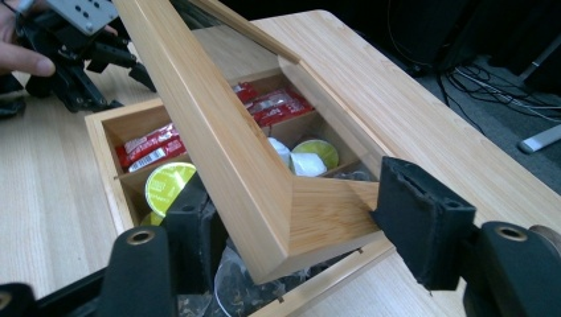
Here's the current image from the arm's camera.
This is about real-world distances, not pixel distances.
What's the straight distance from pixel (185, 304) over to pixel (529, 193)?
42.7 cm.
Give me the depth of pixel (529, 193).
36.8 cm.
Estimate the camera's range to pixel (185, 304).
18.8 cm.
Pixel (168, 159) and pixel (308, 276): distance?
15.9 cm.
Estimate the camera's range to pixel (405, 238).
8.3 cm.
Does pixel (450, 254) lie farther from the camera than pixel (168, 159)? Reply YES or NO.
NO.
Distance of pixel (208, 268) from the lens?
7.2 cm.
